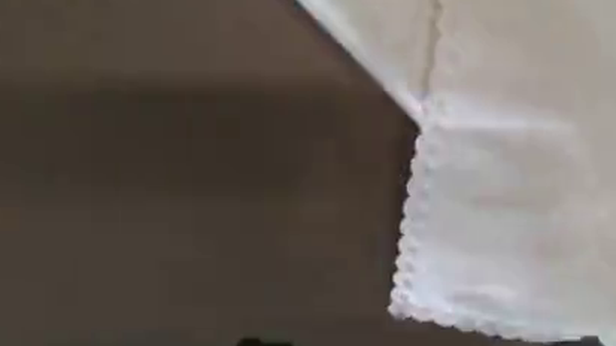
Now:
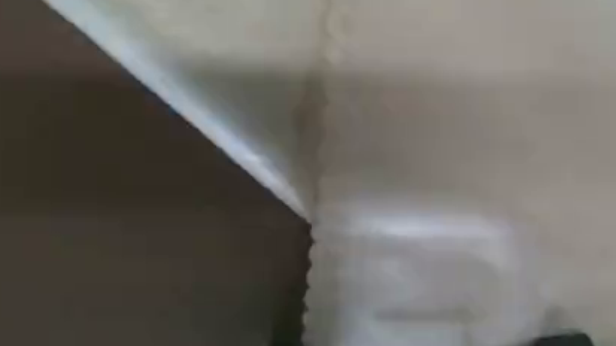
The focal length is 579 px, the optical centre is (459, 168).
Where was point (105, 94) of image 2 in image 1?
[259, 3]
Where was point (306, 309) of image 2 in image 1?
[410, 192]
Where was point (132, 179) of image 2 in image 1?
[276, 76]
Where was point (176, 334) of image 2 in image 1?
[303, 212]
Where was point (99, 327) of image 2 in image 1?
[243, 202]
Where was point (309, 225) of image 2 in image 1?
[414, 120]
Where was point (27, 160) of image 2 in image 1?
[197, 56]
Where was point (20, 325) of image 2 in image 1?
[183, 198]
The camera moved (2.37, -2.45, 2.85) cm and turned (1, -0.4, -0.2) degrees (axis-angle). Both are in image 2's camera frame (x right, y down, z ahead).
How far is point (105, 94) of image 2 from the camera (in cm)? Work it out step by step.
Same point in image 1: (259, 3)
Lens distortion: small
Corrected for the turn = (259, 3) rotated by (-1, 0.4, 0.2) degrees = (265, 14)
Disparity in x = 265 - 105 = 160 px
Pixels from centre = 265 - 459 = -194 px
Depth = (focal length × move right - pixels from centre × move ahead) / disparity = (579 × 2.37 - (-194) × 2.85) / 160 = (1372.23 - (-552.9)) / 160 = 1925.13 / 160 = 12.0 cm
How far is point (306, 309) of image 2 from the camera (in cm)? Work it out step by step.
Same point in image 1: (410, 192)
Lens distortion: small
Corrected for the turn = (410, 192) rotated by (-1, 0.4, 0.2) degrees = (414, 202)
Disparity in x = 414 - 306 = 108 px
Pixels from centre = 414 - 459 = -45 px
Depth = (focal length × move right - pixels from centre × move ahead) / disparity = (579 × 2.37 - (-45) × 2.85) / 108 = (1372.23 - (-128.25)) / 108 = 1500.48 / 108 = 13.9 cm
